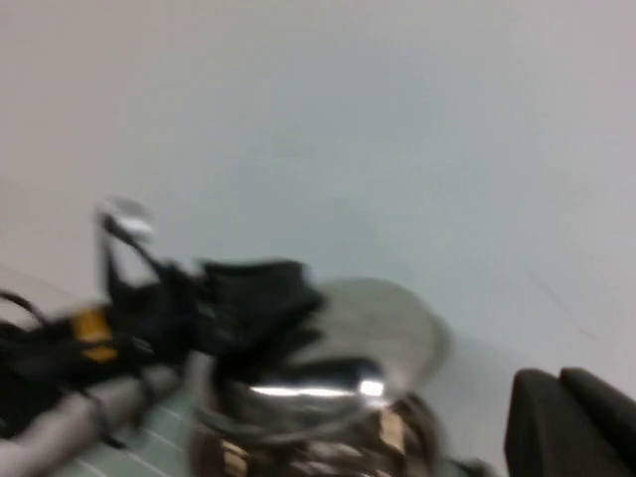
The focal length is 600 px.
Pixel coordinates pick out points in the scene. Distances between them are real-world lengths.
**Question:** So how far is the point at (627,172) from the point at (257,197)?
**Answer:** 38.2 cm

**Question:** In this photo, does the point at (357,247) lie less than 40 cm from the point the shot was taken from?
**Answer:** no

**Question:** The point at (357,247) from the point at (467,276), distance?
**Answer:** 12.2 cm

